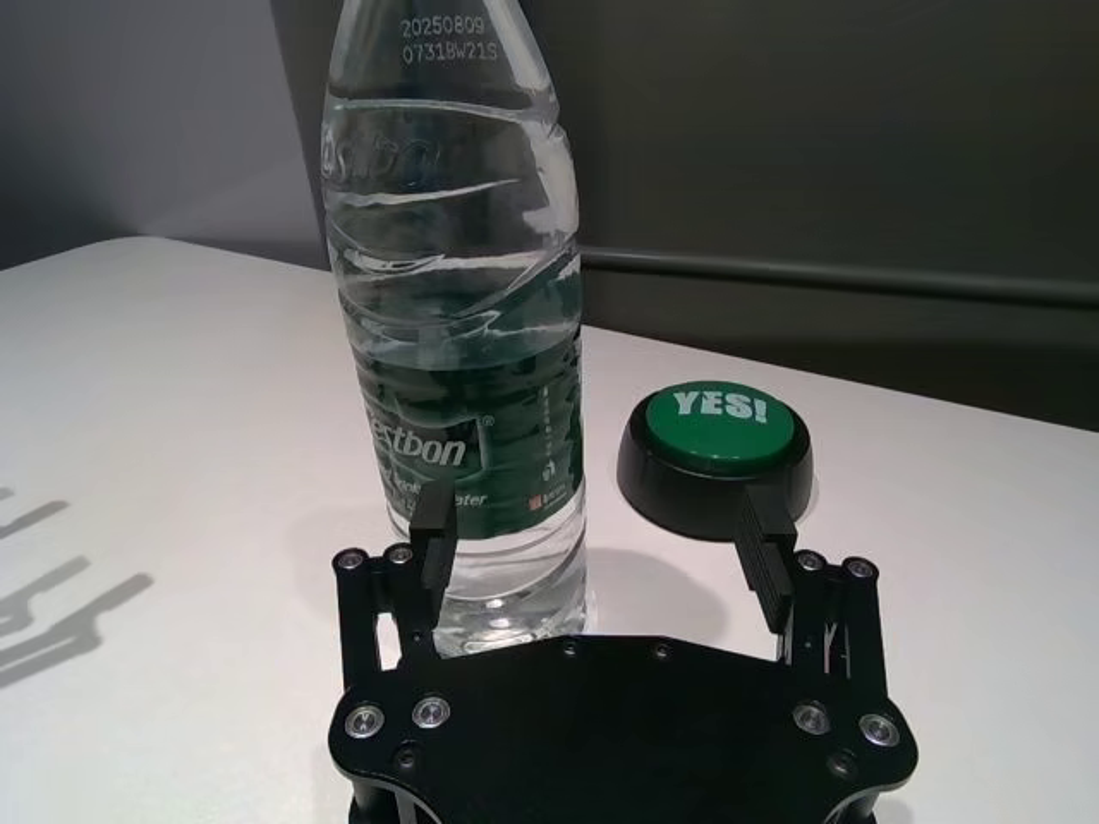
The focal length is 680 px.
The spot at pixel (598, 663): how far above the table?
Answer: approximately 0.102 meters
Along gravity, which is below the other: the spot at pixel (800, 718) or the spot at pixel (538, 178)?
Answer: the spot at pixel (800, 718)
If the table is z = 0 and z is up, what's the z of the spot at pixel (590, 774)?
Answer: approximately 0.103 meters
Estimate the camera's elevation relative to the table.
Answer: approximately 0.196 meters
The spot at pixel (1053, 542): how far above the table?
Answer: approximately 0.000 meters
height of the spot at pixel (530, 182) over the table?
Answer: approximately 0.160 meters
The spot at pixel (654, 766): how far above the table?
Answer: approximately 0.102 meters
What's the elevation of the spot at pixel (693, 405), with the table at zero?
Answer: approximately 0.039 meters
